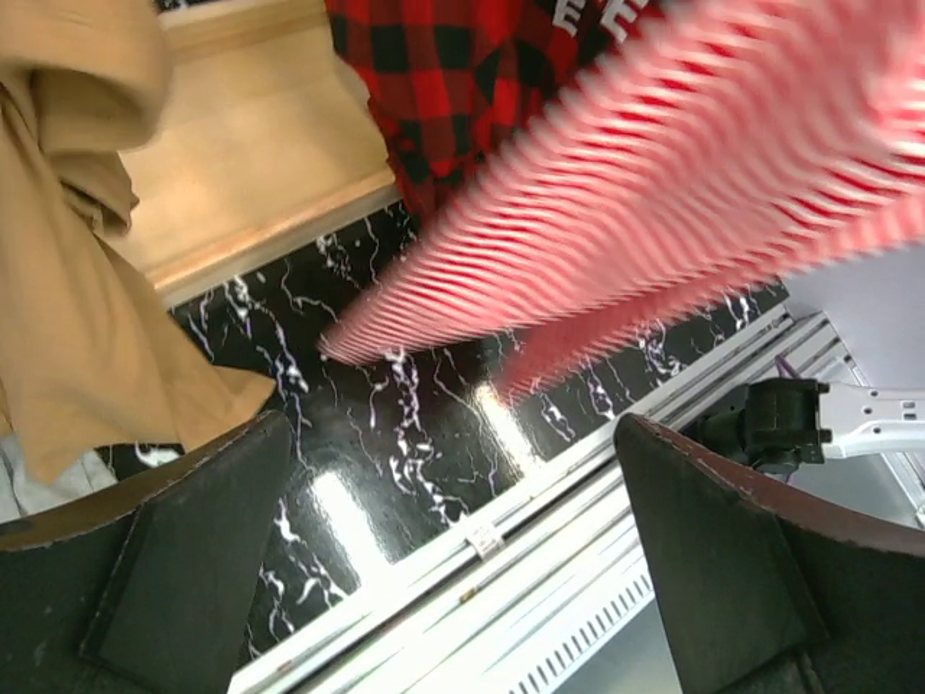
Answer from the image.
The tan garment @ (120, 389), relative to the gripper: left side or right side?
Left
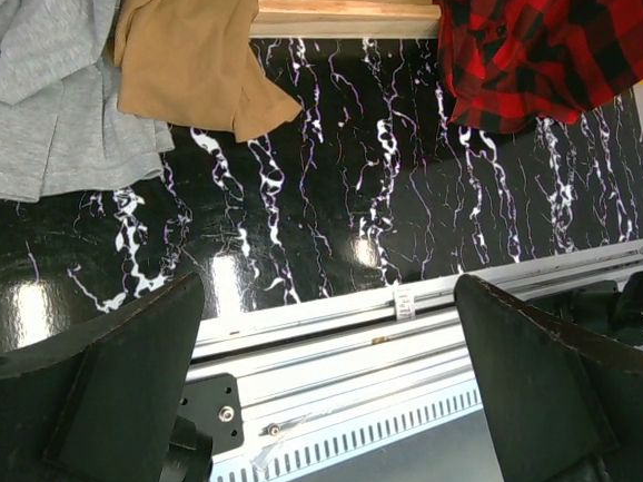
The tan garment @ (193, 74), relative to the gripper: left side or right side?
Left
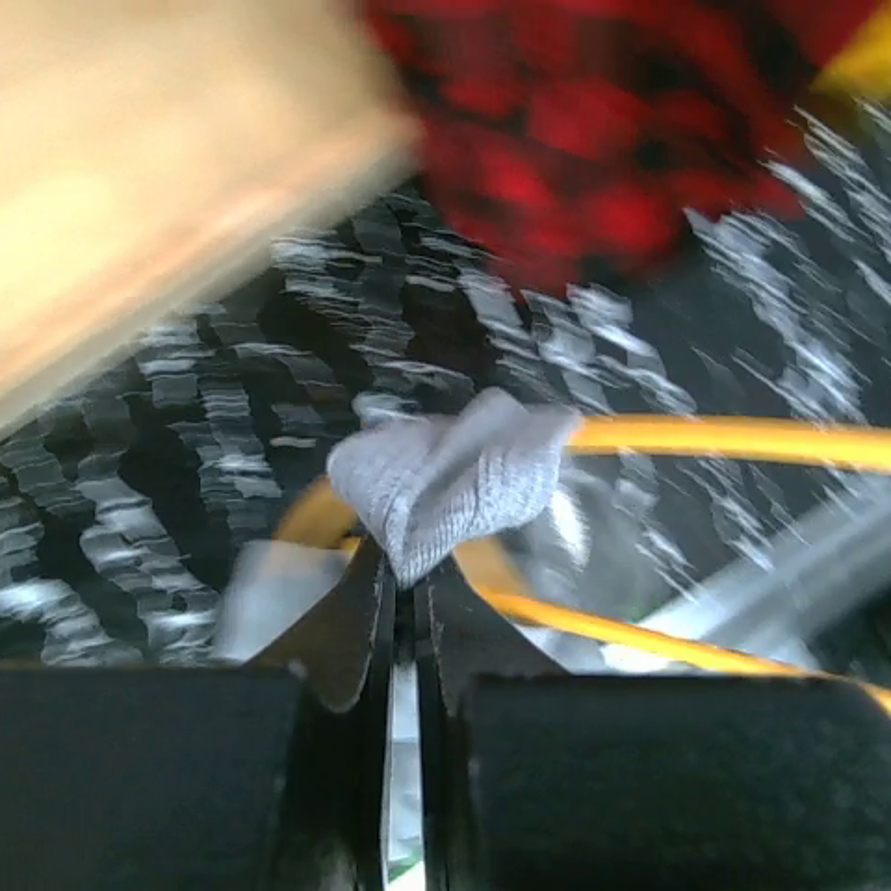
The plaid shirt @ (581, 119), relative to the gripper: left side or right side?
Right
